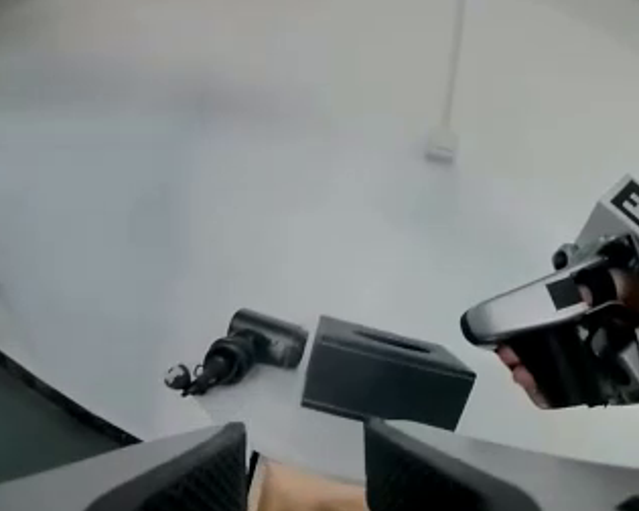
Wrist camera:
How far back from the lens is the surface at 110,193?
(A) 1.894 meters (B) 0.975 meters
B
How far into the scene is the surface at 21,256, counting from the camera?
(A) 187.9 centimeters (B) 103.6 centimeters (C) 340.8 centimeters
B
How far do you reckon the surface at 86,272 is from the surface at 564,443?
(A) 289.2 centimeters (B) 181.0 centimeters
B
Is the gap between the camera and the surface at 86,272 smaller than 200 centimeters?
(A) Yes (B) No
A
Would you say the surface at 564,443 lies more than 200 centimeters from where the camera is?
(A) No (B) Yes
A
